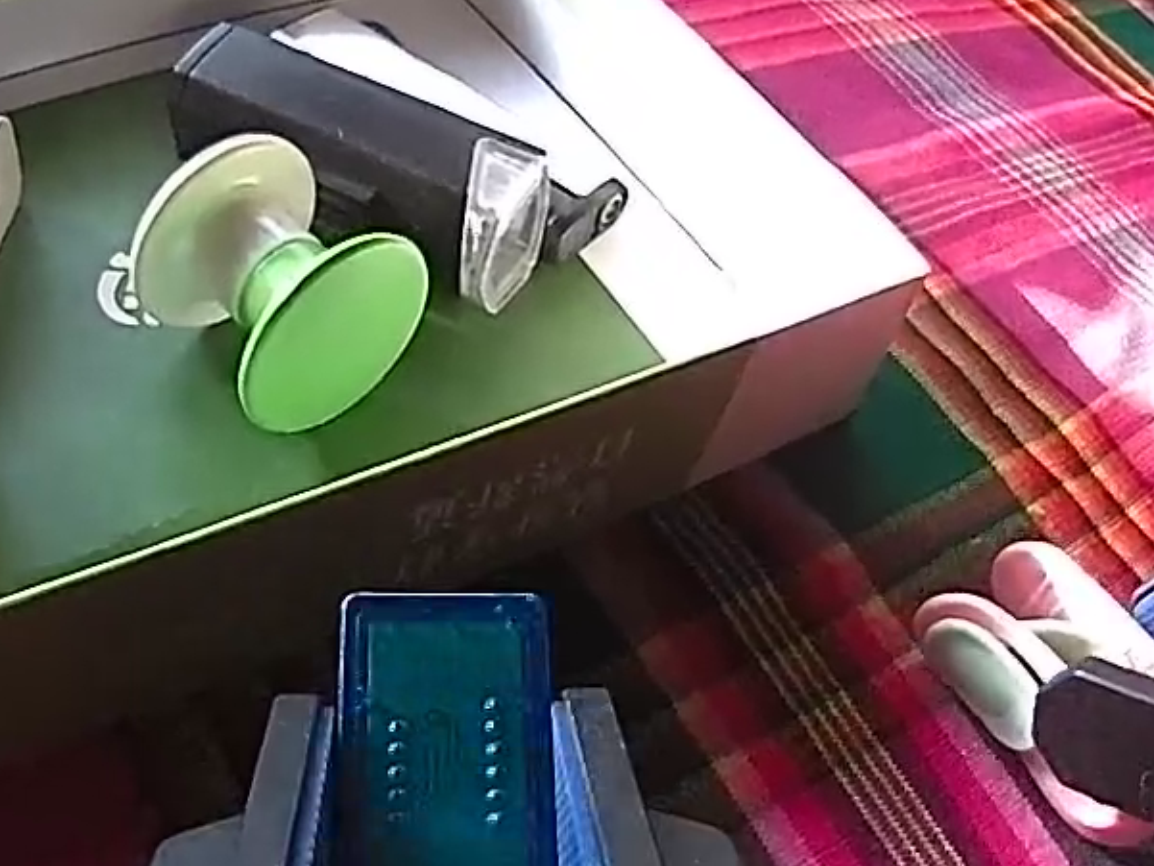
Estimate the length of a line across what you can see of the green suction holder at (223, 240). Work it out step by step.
Actual size ≈ 4.2 cm
Edges: (173, 174), (380, 381)
Size in pixels = √((380 − 173)² + (381 − 174)²) = 293 px
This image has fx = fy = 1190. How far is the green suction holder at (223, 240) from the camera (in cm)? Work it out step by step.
Distance = focal length × actual size ÷ size in pixels = 1190 × 4.2 ÷ 293 = 17.1 cm
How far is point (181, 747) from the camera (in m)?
0.145
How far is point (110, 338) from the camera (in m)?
0.184
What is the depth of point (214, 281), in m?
0.170
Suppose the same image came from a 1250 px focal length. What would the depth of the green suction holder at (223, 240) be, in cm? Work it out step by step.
Distance = focal length × actual size ÷ size in pixels = 1250 × 4.2 ÷ 293 = 17.9 cm
